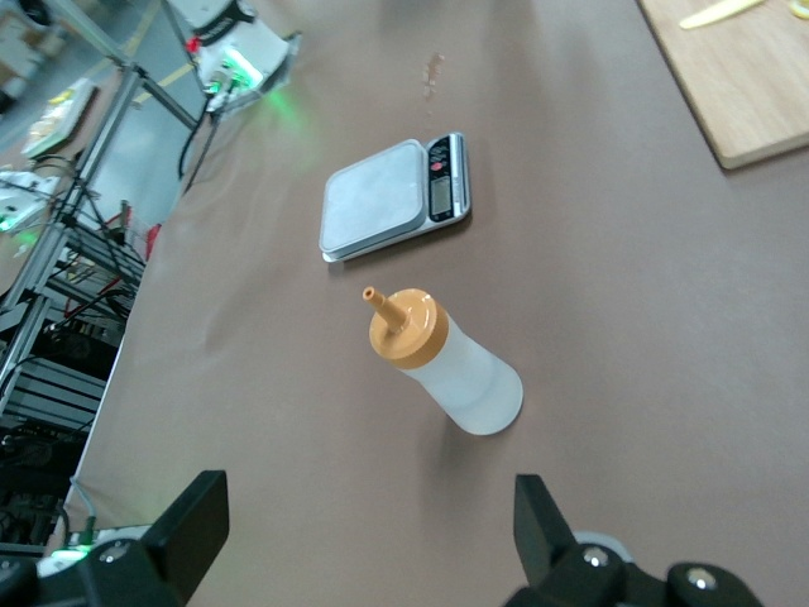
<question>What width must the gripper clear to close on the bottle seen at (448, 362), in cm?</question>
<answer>4.8 cm</answer>
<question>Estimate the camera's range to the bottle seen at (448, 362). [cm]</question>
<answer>33.9 cm</answer>
